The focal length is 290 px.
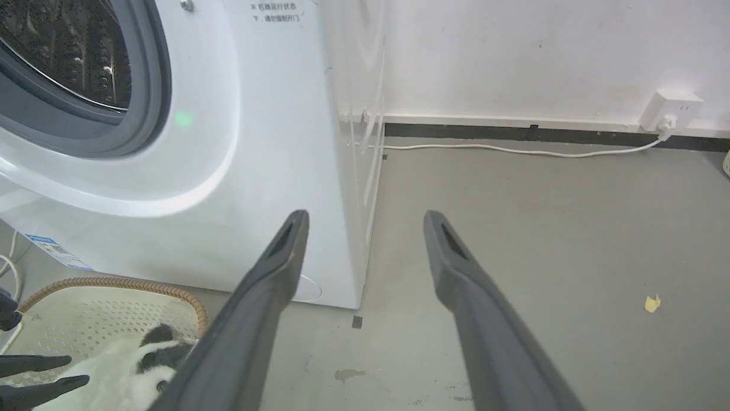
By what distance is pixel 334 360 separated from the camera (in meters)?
0.461

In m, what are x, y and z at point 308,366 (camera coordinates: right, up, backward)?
(-0.090, -0.253, -0.456)

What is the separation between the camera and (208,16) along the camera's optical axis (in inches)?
7.62

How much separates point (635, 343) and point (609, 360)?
5.9cm

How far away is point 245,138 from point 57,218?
399mm

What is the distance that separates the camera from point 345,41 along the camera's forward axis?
228 mm

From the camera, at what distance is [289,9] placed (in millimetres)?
168

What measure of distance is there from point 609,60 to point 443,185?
44.2cm

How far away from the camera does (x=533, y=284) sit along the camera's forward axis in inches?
20.79

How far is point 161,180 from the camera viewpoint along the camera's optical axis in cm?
33.4

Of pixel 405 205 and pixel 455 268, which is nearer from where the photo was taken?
pixel 455 268

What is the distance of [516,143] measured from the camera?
774 millimetres

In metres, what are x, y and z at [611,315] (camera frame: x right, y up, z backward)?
(0.410, -0.184, -0.482)

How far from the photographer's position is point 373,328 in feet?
1.616

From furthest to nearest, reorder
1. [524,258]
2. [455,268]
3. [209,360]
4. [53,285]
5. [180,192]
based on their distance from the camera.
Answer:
[524,258]
[53,285]
[180,192]
[455,268]
[209,360]

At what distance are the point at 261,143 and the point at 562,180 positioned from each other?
70.9 cm

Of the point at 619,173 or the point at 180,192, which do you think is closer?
the point at 180,192

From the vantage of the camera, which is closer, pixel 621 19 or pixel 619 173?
pixel 621 19

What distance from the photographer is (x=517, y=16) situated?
0.593 meters

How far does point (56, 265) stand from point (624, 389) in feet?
3.534

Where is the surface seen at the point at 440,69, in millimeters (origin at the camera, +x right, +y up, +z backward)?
(179, 325, -695)

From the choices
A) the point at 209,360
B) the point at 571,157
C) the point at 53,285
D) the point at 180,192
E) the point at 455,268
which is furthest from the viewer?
the point at 571,157

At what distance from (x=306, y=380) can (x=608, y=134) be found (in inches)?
34.77
